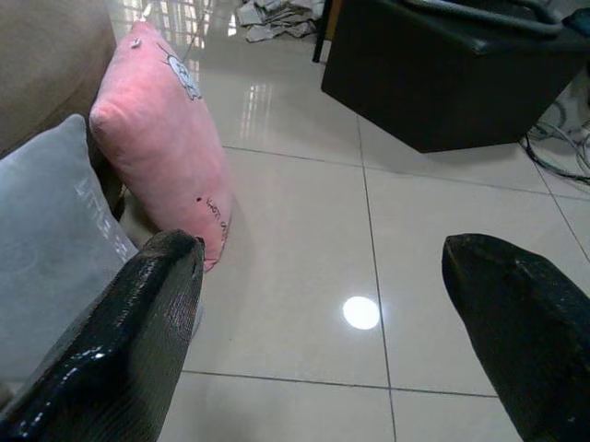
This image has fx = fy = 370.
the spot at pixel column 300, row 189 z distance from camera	0.882 metres
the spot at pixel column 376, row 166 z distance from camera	0.966 metres
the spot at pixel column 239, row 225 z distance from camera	0.799 metres
